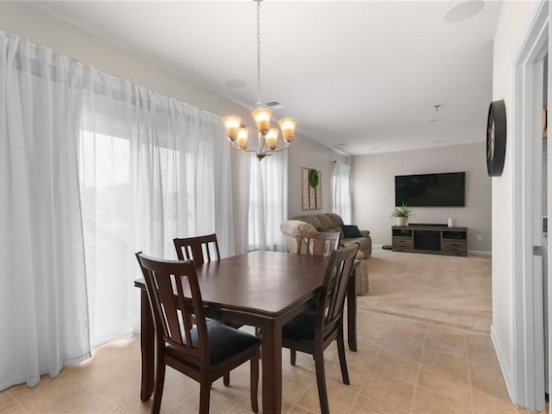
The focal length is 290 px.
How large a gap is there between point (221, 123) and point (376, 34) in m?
1.97

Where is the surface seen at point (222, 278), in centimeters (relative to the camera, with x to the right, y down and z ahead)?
(-35, 46, 184)

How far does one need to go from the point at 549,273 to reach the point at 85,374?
2756 millimetres

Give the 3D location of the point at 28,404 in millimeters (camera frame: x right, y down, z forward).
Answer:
(-1515, 1211, 1711)

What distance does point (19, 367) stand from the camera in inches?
73.8

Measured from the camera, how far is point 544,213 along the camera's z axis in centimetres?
213

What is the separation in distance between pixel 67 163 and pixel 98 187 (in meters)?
0.31

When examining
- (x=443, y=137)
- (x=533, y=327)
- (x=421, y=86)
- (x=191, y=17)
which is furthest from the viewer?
(x=443, y=137)

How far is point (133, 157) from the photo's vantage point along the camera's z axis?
257 centimetres

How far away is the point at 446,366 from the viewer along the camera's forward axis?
2166 mm

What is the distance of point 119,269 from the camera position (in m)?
2.48

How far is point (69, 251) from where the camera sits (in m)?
2.09

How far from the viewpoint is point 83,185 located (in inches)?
88.3

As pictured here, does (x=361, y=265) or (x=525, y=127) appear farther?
(x=361, y=265)

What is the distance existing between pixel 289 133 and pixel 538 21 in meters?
1.49

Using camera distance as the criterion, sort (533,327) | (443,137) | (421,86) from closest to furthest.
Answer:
(533,327) → (421,86) → (443,137)

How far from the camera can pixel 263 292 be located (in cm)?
155

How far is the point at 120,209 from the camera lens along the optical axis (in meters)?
2.48

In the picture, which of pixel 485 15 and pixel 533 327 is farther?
pixel 485 15

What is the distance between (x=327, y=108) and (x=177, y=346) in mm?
3860

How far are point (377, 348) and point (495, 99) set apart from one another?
2.29m

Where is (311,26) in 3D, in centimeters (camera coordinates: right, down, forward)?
(28, -147, 234)

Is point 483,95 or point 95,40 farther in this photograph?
point 483,95
